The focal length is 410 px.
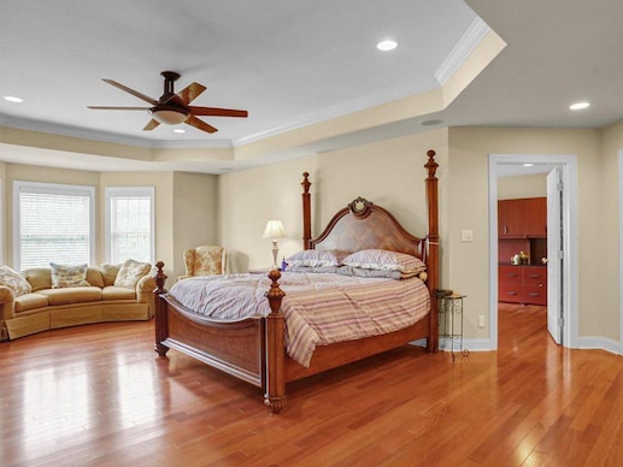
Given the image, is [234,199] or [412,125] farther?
[234,199]

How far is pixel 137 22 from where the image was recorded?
9.18 feet

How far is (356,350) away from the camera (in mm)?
3447

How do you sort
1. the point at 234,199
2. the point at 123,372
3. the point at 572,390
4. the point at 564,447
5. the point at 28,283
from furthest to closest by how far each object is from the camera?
the point at 234,199 > the point at 28,283 > the point at 123,372 > the point at 572,390 > the point at 564,447

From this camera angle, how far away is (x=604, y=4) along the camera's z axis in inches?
80.5

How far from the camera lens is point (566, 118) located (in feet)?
13.1

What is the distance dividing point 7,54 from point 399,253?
3.91 metres

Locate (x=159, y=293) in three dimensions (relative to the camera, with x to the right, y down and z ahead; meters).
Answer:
(-1.59, 0.63, 4.27)

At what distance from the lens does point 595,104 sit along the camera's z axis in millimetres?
3562

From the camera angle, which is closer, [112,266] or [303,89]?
[303,89]

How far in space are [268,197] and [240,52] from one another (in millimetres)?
3347

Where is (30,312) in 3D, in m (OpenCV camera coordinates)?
(-3.55, 1.00, 5.17)

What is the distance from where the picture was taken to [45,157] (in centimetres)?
575

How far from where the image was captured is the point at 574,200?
170 inches

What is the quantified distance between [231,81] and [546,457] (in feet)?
12.3

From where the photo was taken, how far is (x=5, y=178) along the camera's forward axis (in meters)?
6.15

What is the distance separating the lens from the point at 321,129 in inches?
193

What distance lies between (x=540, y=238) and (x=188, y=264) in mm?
6136

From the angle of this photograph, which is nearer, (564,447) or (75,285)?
(564,447)

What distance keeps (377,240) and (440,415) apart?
7.82ft

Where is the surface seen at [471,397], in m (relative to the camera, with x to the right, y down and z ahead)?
(1.20, 1.23, 3.02)

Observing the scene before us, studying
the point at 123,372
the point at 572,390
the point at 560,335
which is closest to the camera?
the point at 572,390

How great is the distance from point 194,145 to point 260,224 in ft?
5.20
